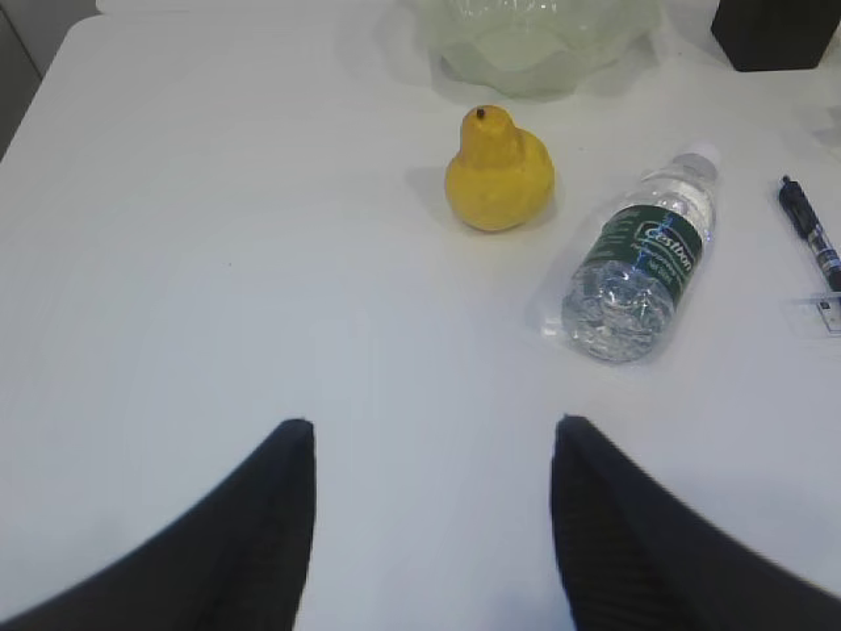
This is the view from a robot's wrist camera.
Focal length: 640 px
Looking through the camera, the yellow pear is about 41.9 cm away.
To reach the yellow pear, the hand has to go right.
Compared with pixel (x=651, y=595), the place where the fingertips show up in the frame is higher.
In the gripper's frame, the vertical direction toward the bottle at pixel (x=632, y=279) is down.
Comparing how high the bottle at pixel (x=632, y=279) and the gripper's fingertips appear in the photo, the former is higher.
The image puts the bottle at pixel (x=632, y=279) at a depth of 36.1 cm.
